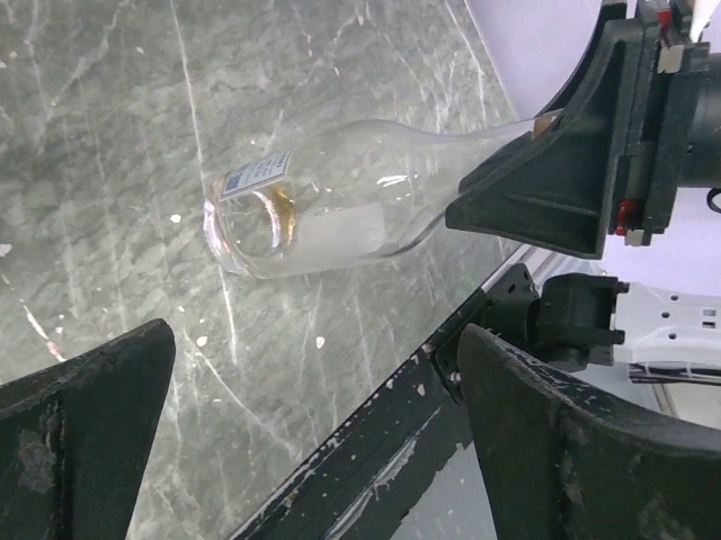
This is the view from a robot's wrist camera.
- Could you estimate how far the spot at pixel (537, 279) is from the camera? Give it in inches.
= 25.2
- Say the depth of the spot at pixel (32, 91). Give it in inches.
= 12.3
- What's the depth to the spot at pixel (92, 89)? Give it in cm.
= 33.5
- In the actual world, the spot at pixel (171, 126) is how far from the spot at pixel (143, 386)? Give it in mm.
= 297
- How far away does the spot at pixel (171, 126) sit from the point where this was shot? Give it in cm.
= 36.8
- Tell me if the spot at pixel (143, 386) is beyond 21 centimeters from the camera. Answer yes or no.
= No.
